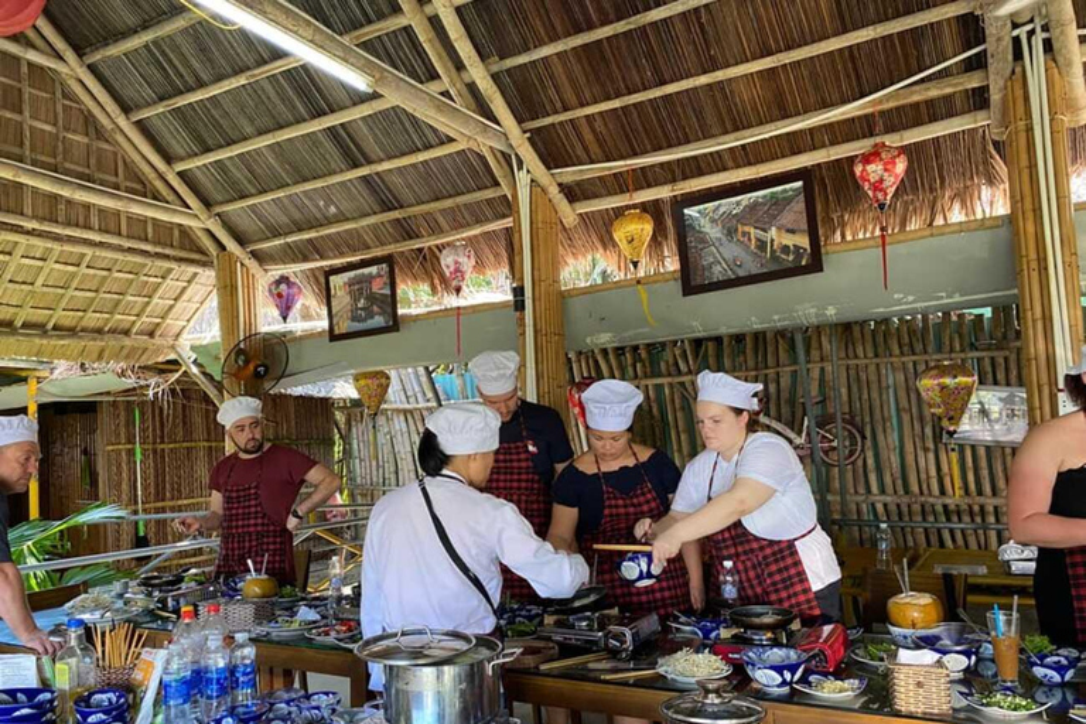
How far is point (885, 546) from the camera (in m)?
5.05
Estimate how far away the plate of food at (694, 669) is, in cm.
227.3
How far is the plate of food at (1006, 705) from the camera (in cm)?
191.7
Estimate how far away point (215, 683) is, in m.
2.03
